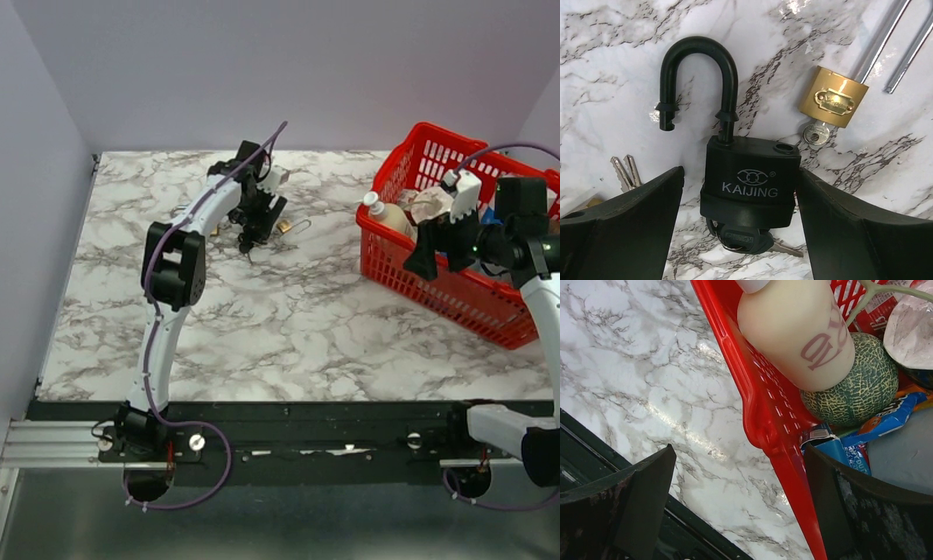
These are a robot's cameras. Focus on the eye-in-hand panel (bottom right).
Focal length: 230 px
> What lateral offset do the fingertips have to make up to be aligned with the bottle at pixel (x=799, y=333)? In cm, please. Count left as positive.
-4.5
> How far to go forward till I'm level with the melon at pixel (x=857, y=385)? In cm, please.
10.7
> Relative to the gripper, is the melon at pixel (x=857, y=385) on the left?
No
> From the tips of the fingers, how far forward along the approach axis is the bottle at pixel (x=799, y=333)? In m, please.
0.078
